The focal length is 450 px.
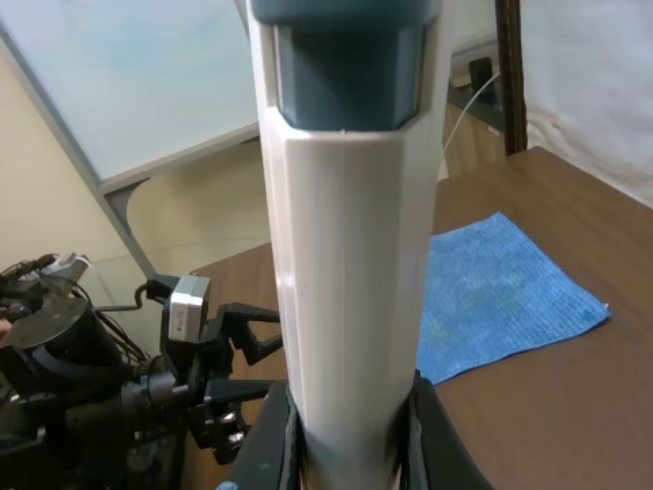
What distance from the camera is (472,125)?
1.346 m

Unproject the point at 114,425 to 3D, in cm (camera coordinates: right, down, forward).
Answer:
(-17.4, 14.9, 37.4)

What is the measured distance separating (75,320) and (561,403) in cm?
46.1

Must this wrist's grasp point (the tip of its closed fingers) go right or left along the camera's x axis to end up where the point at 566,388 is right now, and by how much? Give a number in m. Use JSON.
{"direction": "right", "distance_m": 0.252}

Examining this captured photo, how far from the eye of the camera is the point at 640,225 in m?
0.627

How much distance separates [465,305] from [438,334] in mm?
62

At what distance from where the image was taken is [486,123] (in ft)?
4.048

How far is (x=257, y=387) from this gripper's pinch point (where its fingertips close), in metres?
0.255

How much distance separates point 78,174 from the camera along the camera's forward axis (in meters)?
1.443

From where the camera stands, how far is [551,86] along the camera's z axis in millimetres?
808

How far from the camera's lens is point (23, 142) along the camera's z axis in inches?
54.07

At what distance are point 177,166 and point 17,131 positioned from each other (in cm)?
46.0

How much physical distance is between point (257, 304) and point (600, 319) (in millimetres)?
530

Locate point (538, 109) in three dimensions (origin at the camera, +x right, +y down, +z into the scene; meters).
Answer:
(0.430, -0.275, 0.881)

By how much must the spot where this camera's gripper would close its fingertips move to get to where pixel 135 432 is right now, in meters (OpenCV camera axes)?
(-0.165, 0.126, 0.281)

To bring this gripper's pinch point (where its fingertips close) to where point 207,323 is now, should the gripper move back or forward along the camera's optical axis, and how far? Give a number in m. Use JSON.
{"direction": "forward", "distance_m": 0.327}

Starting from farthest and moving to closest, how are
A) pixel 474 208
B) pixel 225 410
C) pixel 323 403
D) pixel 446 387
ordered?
pixel 474 208 → pixel 446 387 → pixel 225 410 → pixel 323 403

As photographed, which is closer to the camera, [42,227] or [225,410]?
[225,410]

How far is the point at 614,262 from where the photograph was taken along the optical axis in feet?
1.920

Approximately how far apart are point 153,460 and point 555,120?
2.811 ft

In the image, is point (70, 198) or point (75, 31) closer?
point (75, 31)

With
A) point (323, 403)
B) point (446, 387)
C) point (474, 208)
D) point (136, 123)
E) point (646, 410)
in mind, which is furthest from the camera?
point (136, 123)

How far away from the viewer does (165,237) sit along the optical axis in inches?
63.14

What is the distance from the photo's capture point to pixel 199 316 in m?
0.346

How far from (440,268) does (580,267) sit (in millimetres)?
197

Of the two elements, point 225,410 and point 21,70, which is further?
point 21,70

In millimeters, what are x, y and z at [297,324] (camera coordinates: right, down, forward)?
(-4, 12, 69)
